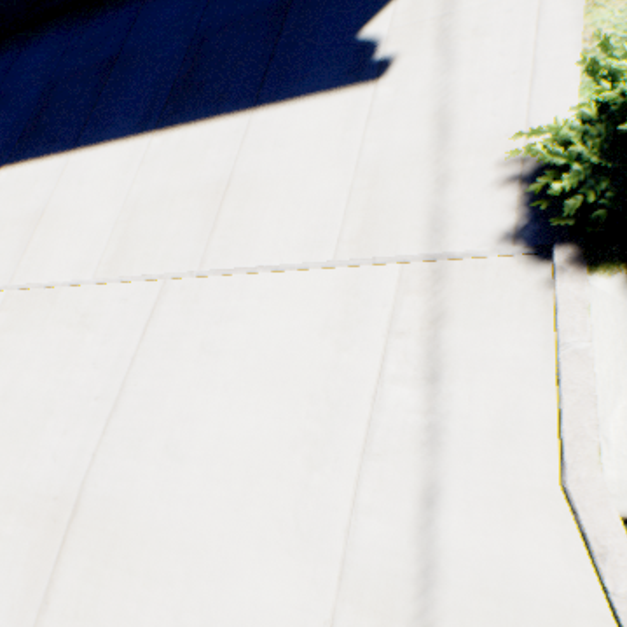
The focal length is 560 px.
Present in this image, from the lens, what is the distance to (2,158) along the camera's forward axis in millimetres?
7476

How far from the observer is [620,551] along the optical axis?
2457 millimetres

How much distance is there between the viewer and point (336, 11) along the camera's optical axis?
593cm

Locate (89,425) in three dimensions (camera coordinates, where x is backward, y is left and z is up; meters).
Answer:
(-4.27, 1.76, -0.89)

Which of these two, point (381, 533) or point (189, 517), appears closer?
point (381, 533)

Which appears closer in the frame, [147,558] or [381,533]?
[381,533]

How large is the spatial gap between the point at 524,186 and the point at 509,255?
0.56 metres

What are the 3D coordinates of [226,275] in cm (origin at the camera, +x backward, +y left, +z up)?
(-461, 72, 29)

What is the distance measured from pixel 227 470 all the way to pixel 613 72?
3325 mm

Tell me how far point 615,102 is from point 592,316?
3.92 feet

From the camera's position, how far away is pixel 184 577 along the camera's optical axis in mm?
3276

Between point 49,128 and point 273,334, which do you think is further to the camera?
point 49,128

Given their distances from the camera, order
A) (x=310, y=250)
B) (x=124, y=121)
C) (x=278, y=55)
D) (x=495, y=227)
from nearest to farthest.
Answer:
(x=495, y=227) → (x=310, y=250) → (x=278, y=55) → (x=124, y=121)

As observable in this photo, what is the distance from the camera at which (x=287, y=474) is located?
11.0ft

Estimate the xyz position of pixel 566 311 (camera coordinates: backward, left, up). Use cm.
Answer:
(-320, -142, -1)

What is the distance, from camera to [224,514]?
3384 mm

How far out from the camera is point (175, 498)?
11.8 feet

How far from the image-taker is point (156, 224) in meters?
5.36

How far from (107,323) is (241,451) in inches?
79.8

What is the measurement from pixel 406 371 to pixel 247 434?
113 cm

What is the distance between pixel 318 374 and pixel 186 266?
1.82m

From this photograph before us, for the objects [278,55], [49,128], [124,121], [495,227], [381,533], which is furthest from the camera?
[49,128]

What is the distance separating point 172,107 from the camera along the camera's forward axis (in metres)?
6.32
